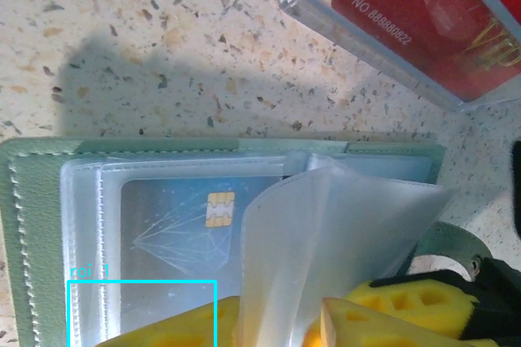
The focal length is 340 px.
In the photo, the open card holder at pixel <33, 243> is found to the left of the gripper.
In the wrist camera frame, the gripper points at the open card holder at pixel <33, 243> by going up.
